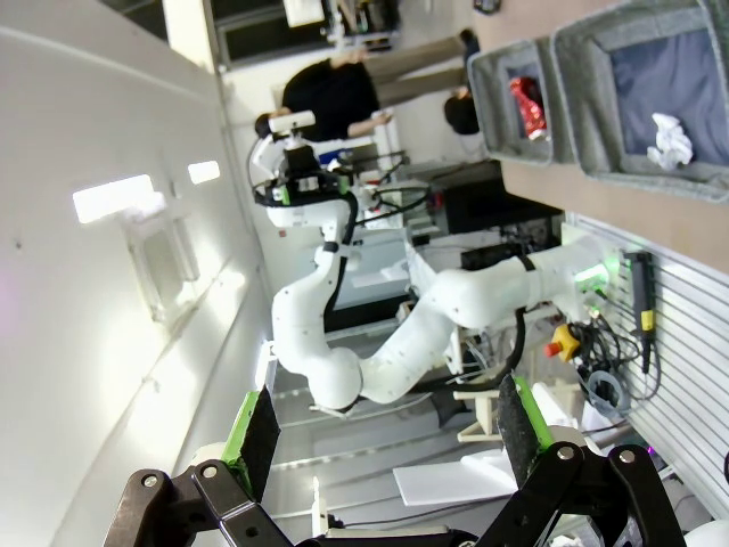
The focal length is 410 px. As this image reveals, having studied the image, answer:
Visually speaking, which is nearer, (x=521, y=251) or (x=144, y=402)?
(x=144, y=402)

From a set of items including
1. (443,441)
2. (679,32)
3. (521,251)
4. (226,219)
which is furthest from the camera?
(226,219)

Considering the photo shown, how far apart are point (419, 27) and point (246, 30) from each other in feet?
9.021

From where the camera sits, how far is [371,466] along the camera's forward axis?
3.827m

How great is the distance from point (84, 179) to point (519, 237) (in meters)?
2.983

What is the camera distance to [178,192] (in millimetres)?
3595

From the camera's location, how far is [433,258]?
3.093m

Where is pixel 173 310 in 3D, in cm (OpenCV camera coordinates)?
(-146.8, 21.1, 304.2)

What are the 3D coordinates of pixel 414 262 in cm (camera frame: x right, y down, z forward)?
(37.4, -14.8, 295.5)

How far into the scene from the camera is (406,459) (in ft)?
12.634

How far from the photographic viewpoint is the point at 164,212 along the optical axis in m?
3.252

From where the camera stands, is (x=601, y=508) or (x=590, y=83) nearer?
(x=601, y=508)

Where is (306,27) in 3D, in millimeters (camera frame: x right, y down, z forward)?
(-753, -3535, 4998)

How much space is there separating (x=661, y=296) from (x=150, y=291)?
2.961 m

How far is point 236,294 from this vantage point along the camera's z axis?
464.5 cm

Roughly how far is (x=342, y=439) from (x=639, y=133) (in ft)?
13.809

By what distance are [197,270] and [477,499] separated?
3.377 metres

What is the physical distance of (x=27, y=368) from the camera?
1.391m

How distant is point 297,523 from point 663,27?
13.285 feet

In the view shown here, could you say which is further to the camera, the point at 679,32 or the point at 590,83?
the point at 590,83

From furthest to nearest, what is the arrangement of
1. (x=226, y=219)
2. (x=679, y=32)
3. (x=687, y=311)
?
1. (x=226, y=219)
2. (x=687, y=311)
3. (x=679, y=32)

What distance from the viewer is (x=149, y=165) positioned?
10.189ft

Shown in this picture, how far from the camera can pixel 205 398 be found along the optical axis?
3.199 meters
